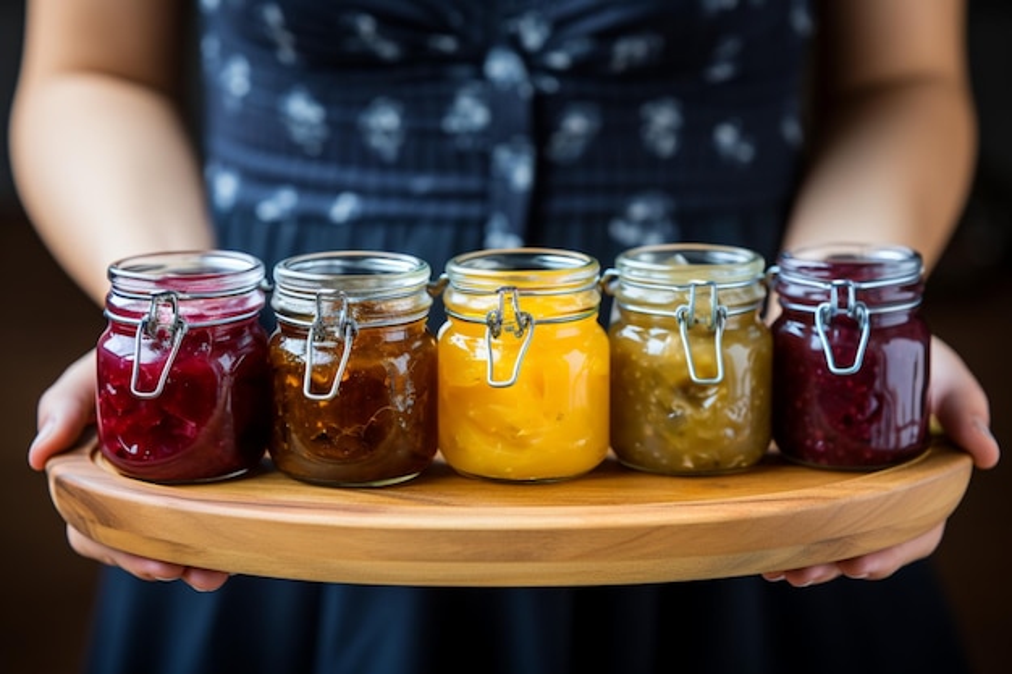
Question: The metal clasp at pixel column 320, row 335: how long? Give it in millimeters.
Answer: about 47mm

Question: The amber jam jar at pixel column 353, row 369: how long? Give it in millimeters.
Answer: about 102mm

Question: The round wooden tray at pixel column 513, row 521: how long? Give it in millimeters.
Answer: about 375mm

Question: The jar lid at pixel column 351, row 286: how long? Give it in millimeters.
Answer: about 67mm

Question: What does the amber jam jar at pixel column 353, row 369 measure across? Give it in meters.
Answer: about 0.070m

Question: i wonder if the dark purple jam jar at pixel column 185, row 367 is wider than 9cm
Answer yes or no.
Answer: no

